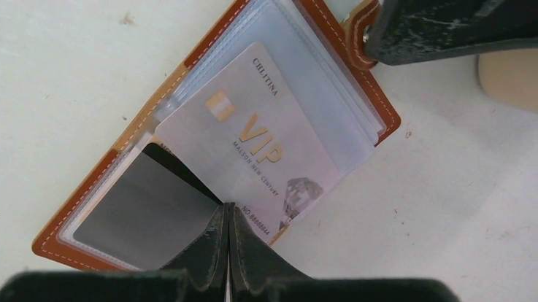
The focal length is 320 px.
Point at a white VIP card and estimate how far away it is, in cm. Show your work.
Position in the image: (240, 135)
Endpoints: (209, 188), (301, 109)
Span in the image = sqrt((301 - 209)^2 + (188 - 109)^2) = 121 px
True span ≈ 5.4 cm
Depth = focal length * true span / span in the image = 320 * 5.4 / 121 = 14.3 cm
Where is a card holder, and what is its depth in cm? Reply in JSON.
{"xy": [126, 222], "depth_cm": 13.9}
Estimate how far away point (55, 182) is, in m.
0.130
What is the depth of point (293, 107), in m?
0.137
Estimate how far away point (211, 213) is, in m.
0.151
